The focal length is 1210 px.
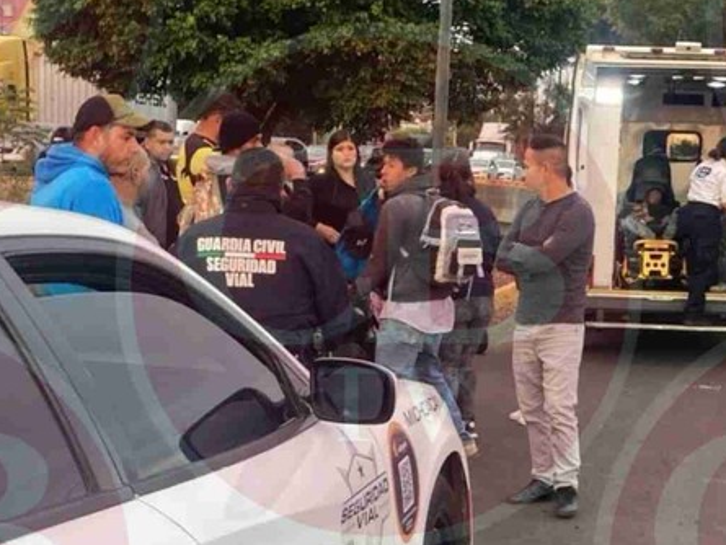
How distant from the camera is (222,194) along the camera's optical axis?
612 cm

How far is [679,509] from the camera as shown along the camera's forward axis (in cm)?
586

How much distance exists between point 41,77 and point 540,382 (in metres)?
26.5

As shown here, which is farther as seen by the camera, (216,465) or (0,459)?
(216,465)

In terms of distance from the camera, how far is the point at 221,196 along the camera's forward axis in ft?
20.2

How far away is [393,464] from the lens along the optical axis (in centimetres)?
331

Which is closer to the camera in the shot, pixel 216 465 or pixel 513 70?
pixel 216 465

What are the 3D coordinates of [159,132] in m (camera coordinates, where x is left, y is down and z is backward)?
(1.20, -0.82, -7.12)

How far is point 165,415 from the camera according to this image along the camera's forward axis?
2.54 meters

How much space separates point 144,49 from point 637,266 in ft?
26.9

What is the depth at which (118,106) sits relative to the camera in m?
5.08

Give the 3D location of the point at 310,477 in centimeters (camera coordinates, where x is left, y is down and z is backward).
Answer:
(12, 47, -277)

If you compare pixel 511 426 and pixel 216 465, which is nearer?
pixel 216 465

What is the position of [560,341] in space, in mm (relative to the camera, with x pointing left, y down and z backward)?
(-941, 331, -5738)

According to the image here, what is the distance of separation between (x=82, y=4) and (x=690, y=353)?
9634mm

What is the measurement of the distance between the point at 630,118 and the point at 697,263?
3.32 metres

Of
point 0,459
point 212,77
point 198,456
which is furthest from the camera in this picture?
point 212,77

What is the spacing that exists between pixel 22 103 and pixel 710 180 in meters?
10.4

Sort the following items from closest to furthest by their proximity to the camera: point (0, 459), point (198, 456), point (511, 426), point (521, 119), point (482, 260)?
point (0, 459)
point (198, 456)
point (482, 260)
point (511, 426)
point (521, 119)

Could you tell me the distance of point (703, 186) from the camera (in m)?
10.5

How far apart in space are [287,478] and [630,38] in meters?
33.8

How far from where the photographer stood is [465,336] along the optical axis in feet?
22.2

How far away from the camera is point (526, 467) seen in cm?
668
